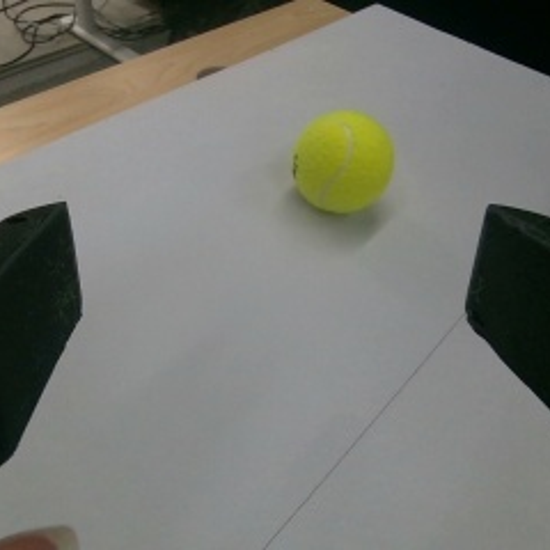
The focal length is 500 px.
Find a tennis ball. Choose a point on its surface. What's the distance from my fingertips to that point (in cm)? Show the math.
Where the fingertips would meet: at (264, 253), depth ≈ 10.8 cm
Tennis ball: at (344, 161), depth ≈ 30.3 cm
Forward = object depth − fingertip depth = 30.3 − 10.8 = 19.5 cm
Right of the fingertips ≈ 5.7 cm
Down from the fingertips ≈ -6.4 cm
Distance = √(forward² + right² + down²) = √(19.5² + 5.7² + (-6.4)²) = 21.3 cm
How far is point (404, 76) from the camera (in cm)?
49.1
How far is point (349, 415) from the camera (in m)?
0.25
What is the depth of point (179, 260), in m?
0.30
